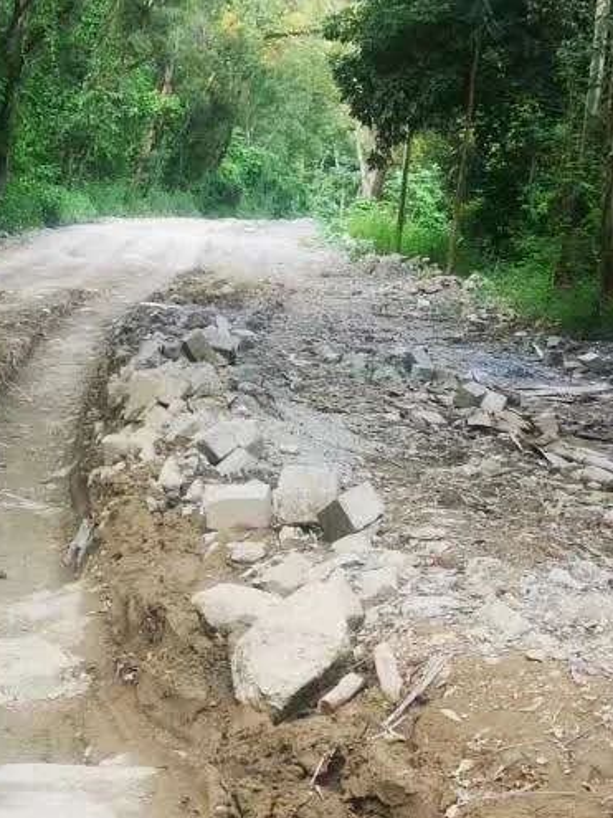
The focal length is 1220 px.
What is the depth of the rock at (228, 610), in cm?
480.9
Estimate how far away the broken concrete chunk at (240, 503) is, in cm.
561.3
